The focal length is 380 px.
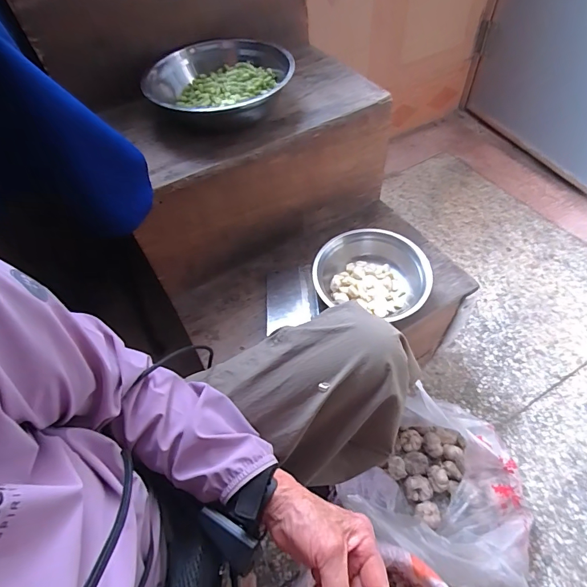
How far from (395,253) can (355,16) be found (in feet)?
2.538

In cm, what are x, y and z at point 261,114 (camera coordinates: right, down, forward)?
(-5.5, -30.6, 64.4)

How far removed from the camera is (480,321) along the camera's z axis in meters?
0.958

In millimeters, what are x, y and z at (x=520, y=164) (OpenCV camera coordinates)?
(781, -443, 1277)

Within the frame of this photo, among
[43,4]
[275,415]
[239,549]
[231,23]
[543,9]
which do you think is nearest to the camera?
[239,549]

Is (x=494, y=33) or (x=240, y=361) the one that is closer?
(x=240, y=361)

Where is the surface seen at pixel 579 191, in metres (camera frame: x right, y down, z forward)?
(0.911, -0.326, 1.182)

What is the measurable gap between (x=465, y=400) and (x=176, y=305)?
0.652 metres

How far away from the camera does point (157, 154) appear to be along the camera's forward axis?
2.038 ft

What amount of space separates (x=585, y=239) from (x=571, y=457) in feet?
2.121

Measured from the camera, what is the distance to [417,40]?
1199 mm

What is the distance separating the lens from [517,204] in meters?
1.179

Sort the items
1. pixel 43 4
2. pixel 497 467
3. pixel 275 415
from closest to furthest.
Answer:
pixel 275 415
pixel 43 4
pixel 497 467

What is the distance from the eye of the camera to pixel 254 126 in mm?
633

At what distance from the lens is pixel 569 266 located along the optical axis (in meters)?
1.032

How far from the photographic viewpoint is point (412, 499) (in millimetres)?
729

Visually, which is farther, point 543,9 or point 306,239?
point 543,9

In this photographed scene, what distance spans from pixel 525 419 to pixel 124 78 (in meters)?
1.038

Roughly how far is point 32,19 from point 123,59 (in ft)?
0.432

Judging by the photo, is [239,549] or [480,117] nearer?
[239,549]

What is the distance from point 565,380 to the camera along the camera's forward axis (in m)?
0.855

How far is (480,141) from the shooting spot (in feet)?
4.455

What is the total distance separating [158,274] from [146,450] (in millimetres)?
353
